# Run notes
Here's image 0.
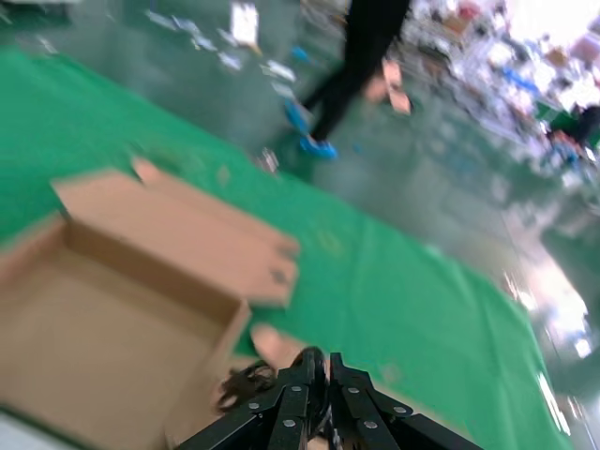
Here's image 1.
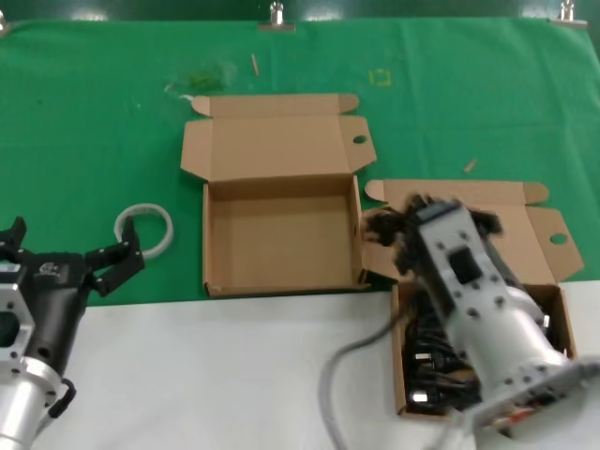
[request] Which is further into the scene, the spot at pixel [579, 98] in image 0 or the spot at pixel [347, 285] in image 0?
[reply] The spot at pixel [579, 98] in image 0.
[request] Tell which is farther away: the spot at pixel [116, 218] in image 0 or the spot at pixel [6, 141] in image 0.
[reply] The spot at pixel [6, 141] in image 0.
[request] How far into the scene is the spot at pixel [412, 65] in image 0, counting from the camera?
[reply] 254.7 inches.
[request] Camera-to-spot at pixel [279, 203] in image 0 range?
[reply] 27.8 inches.
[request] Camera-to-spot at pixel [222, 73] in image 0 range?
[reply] 126.5 inches.
